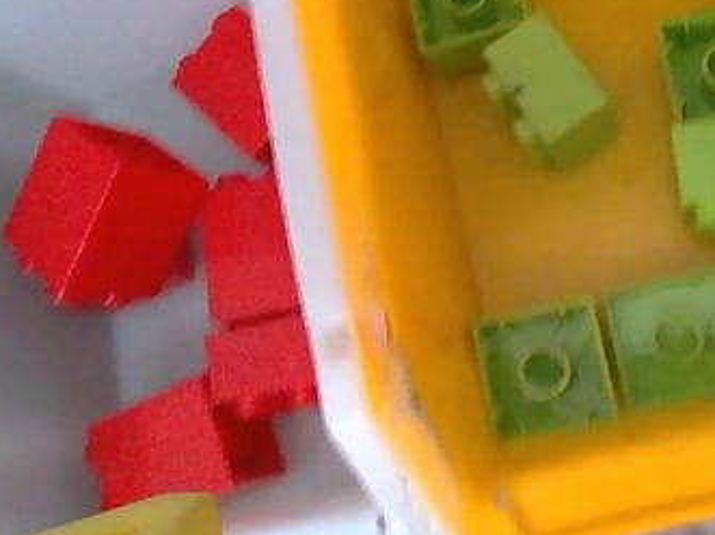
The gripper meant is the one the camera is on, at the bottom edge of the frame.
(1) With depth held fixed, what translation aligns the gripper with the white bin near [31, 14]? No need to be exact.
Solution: 12 centimetres to the left / 2 centimetres up
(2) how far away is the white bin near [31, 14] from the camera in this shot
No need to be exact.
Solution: about 23 centimetres
